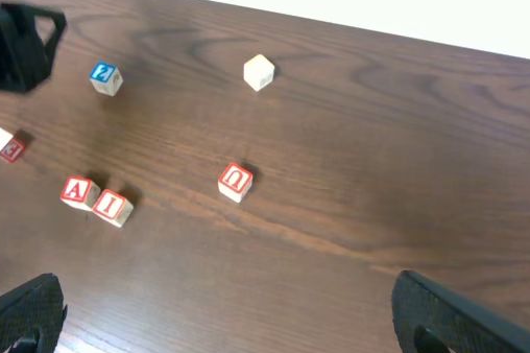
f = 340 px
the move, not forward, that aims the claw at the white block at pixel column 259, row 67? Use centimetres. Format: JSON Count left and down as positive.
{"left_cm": -4.7, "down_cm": -1.4}
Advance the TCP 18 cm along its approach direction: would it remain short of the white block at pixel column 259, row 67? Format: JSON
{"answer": true}
